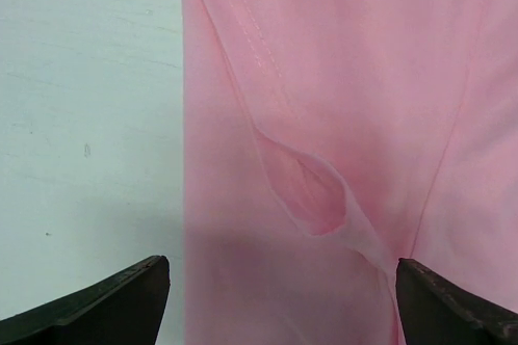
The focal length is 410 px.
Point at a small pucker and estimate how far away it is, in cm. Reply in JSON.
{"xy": [308, 186], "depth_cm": 19.4}
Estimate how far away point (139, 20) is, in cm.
18.5
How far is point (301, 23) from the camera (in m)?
0.179
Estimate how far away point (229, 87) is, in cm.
18.8
